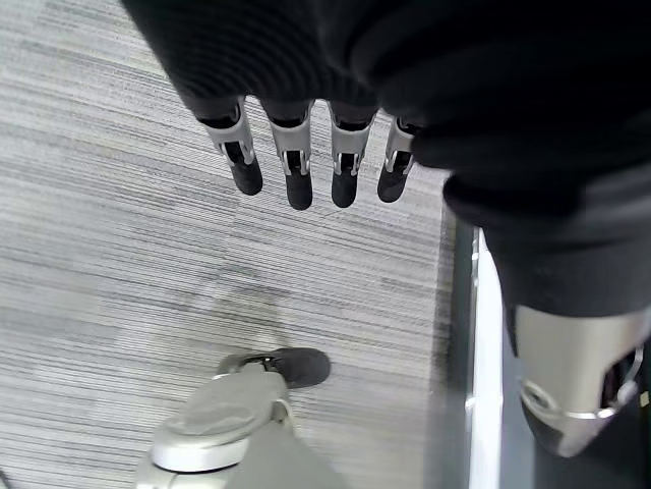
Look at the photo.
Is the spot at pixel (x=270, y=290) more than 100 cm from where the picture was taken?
nope
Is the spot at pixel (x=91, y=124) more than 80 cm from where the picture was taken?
nope
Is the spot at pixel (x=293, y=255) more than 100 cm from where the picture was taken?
nope
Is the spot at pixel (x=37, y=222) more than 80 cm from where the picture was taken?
nope
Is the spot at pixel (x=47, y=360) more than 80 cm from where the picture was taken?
nope
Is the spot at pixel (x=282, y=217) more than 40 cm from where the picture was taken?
yep
